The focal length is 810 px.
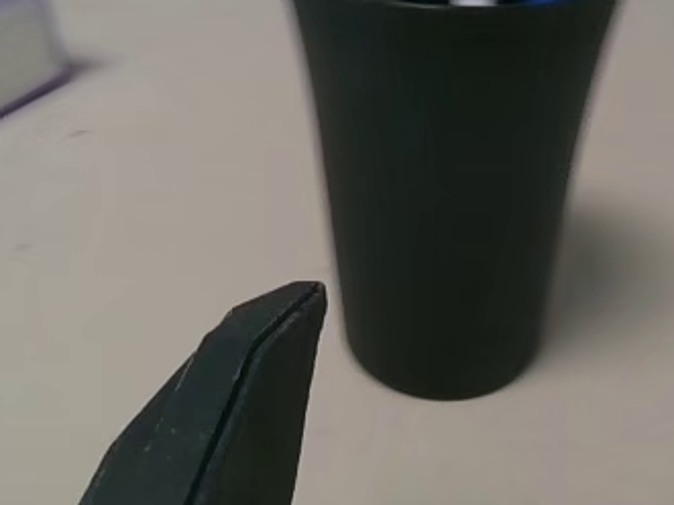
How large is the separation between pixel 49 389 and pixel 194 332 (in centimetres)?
4.3

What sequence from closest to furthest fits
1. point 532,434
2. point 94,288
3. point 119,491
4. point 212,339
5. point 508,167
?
point 119,491
point 212,339
point 508,167
point 532,434
point 94,288

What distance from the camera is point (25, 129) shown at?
0.375 meters

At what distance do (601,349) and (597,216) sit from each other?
0.076 metres

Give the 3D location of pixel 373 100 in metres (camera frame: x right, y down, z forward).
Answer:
(0.008, -0.032, 0.169)

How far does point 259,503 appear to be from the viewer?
10.0 cm

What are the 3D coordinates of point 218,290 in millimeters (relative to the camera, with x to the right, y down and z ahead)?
(-38, 12, 272)

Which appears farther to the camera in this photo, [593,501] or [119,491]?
[593,501]

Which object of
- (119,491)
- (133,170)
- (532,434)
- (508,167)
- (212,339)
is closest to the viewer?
(119,491)

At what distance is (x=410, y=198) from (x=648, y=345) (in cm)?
10.6

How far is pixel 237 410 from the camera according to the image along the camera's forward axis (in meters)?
0.094

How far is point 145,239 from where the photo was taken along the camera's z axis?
299 millimetres

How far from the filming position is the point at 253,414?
3.87 inches

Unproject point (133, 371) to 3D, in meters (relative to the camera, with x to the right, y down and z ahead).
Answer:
(-0.058, 0.035, 0.244)

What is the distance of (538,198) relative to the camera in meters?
0.186

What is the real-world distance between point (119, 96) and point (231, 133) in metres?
0.070

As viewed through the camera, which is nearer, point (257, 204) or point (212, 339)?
point (212, 339)

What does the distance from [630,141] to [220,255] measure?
0.186 meters

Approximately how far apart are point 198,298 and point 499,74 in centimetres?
14.4

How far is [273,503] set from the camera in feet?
0.344

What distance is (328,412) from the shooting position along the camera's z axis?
0.738 feet

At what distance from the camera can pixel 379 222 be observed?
19.2cm

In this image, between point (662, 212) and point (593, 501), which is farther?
point (662, 212)
